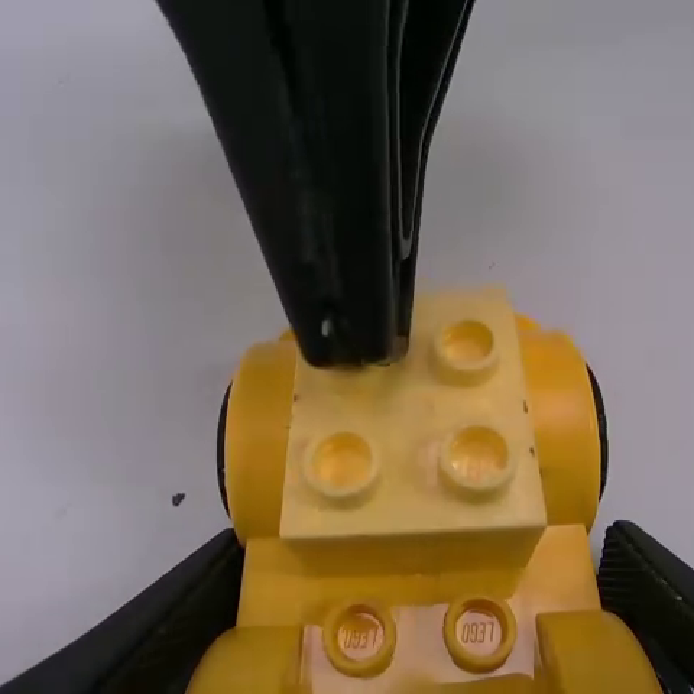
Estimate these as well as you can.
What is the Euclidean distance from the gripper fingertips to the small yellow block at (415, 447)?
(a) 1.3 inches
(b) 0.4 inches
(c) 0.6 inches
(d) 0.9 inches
(a)
